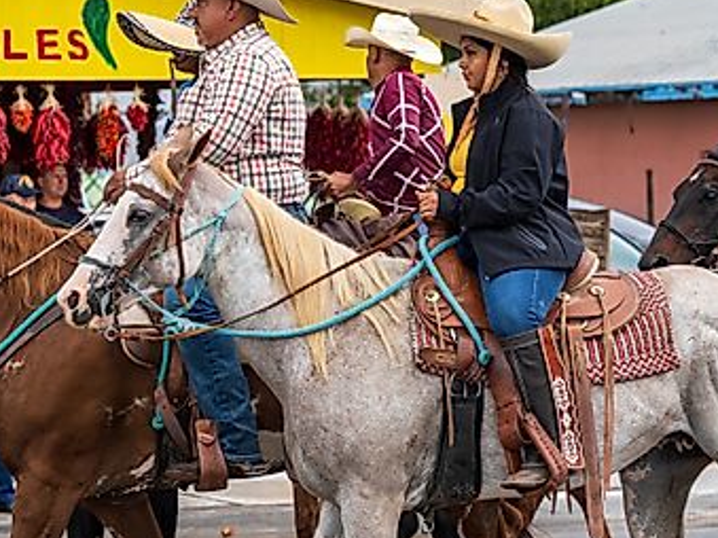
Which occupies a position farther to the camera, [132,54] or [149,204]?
[132,54]

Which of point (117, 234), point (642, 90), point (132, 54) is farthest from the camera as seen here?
point (642, 90)

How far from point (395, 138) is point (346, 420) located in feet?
7.79

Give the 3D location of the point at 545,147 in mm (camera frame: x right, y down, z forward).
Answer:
(686, -449, 9265)

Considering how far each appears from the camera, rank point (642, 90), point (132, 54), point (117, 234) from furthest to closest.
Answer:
point (642, 90)
point (132, 54)
point (117, 234)

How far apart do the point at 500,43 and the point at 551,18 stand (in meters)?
53.0

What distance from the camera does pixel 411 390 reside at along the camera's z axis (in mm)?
9078

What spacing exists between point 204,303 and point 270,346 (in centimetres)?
34

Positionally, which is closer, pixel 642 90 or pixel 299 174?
pixel 299 174

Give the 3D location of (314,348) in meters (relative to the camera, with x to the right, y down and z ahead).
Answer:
(-0.16, 0.28, 8.96)

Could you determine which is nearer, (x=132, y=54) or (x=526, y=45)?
(x=526, y=45)

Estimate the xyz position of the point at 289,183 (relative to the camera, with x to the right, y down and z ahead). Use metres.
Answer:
(-0.28, -0.34, 10.04)

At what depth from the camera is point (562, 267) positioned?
30.5 feet

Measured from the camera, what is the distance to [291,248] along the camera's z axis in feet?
29.5

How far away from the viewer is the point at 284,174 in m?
10.0

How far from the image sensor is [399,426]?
29.6 feet

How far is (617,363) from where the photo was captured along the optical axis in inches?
368

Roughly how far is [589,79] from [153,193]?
37299 millimetres

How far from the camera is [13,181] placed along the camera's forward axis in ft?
54.2

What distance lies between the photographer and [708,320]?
376 inches

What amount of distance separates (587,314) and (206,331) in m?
1.44

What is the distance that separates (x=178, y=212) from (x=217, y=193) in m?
0.18

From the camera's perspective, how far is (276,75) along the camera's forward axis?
9795 millimetres
